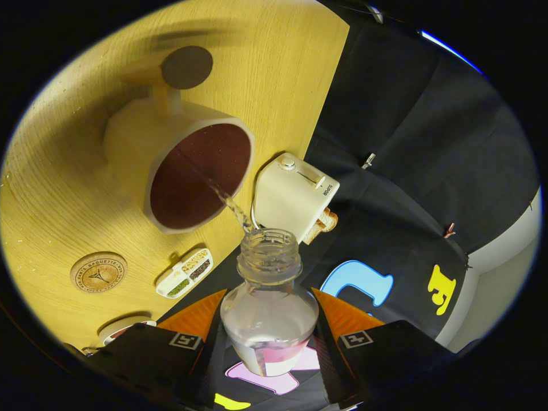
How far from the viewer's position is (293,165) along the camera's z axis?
39.0cm

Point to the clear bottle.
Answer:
(269,308)

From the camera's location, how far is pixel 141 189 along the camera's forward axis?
0.203 feet

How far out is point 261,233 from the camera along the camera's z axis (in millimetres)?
99

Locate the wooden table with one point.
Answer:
(56,200)

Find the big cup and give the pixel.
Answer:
(200, 174)

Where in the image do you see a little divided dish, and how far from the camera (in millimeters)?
(185, 273), 335 millimeters

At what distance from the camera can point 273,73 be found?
0.218 meters

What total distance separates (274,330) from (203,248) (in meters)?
0.328

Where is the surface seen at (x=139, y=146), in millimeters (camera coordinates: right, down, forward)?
(-58, -30, 62)

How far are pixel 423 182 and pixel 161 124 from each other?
1.162 metres

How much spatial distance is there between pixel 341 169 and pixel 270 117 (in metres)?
0.821

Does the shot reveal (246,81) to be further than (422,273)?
No

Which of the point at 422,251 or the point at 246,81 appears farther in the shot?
the point at 422,251

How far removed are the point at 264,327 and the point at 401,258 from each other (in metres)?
0.882

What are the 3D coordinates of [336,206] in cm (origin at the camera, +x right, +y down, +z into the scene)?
(31.1, 0.3, 89.7)

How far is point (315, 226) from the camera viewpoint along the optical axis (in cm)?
41.1

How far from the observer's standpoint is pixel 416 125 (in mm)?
644

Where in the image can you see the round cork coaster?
(98, 273)

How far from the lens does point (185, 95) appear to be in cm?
14.4

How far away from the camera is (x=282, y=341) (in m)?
0.078

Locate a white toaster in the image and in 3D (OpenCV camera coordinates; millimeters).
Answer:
(295, 196), at (42, -22, 369)

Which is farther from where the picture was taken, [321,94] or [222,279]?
[222,279]
